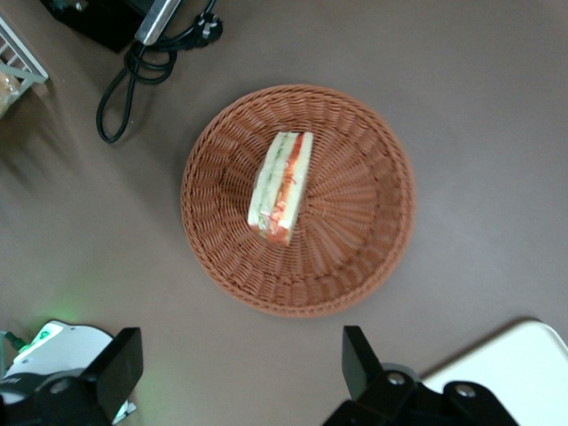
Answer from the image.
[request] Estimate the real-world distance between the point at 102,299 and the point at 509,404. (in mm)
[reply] 631 millimetres.
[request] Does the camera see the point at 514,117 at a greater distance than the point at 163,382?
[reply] No.
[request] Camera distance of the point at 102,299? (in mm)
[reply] 540 millimetres.
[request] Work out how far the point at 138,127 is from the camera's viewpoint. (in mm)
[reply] 493 millimetres.
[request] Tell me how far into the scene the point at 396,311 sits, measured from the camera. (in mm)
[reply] 494 millimetres.
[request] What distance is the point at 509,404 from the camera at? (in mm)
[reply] 495 millimetres.
